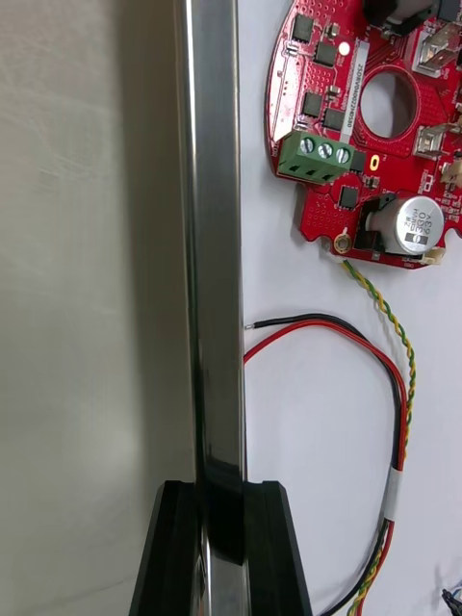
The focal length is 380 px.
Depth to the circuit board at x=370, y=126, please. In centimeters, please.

Close to 12.9 cm.

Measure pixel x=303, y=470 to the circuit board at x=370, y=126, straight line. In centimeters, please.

Looks like 13.0 cm.

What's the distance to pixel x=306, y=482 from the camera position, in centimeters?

Its depth is about 15.4 cm.

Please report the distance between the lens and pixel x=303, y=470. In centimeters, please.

About 15.1 cm from the camera.

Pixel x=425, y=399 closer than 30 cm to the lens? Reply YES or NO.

YES

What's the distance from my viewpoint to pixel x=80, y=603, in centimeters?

About 12.4 cm.

